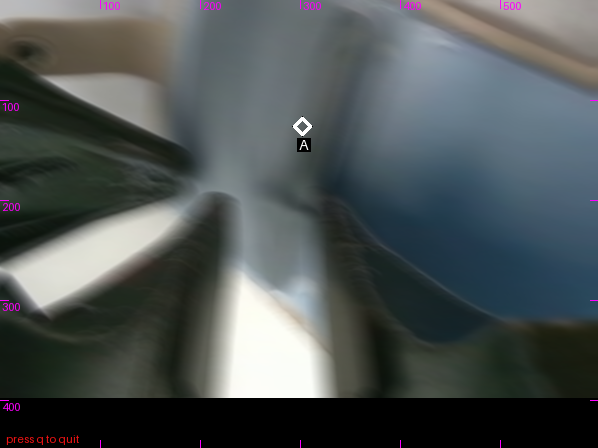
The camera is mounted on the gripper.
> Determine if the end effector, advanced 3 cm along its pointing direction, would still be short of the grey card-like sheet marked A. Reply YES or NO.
NO
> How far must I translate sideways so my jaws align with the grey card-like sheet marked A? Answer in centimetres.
right by 0.8
